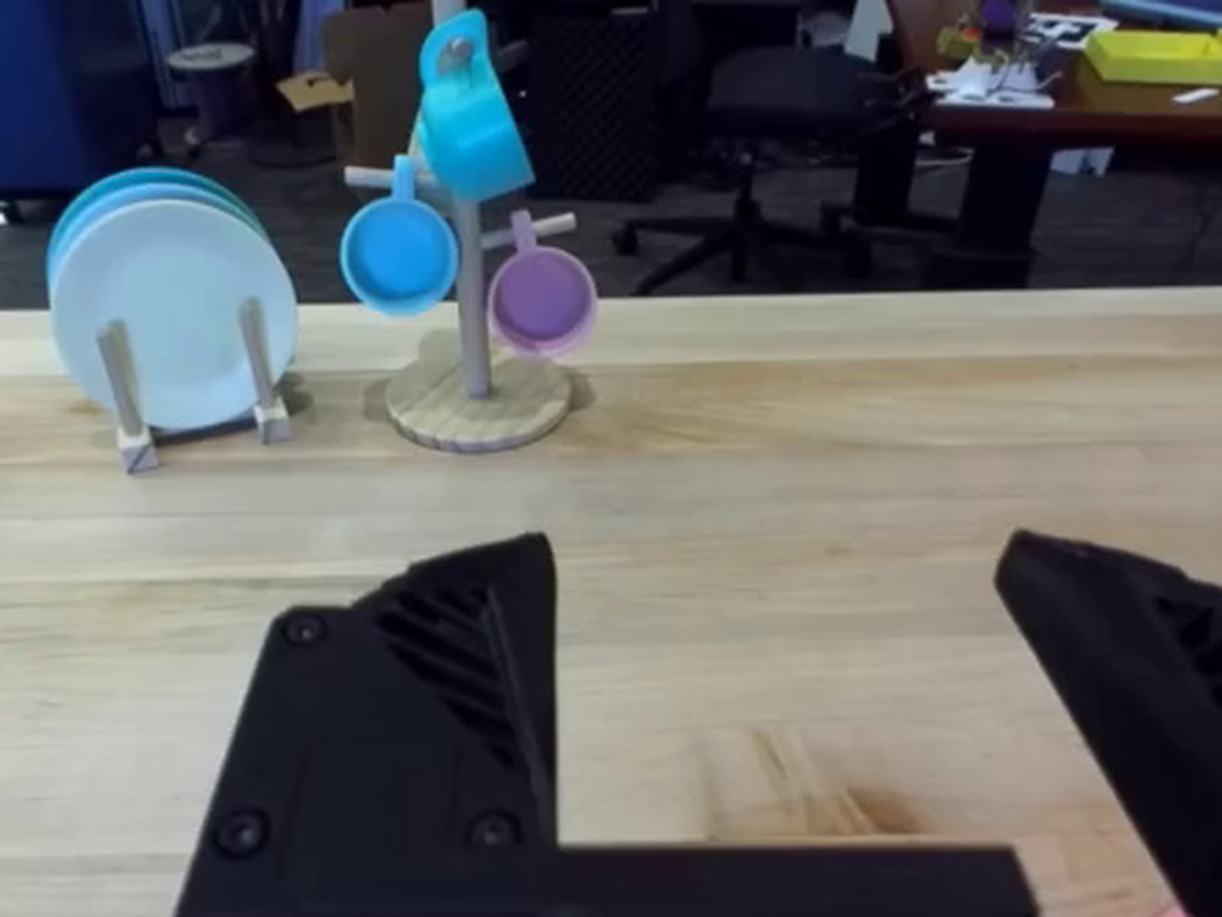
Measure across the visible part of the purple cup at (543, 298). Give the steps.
True span ≈ 5.5 cm
Edge pixels: (526, 355), (558, 251)
Span in the image = √((558 − 526)² + (355 − 251)²) = 109 px
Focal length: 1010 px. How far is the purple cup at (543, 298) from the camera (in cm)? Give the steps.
Depth = focal length × true span ÷ span in the image = 1010 × 5.5 ÷ 109 = 51.0 cm
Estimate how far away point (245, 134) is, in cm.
390.3
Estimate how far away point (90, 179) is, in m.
3.15
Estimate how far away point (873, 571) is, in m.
0.44
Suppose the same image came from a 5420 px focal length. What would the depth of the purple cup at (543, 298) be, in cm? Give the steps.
Depth = focal length × true span ÷ span in the image = 5420 × 5.5 ÷ 109 = 273.5 cm
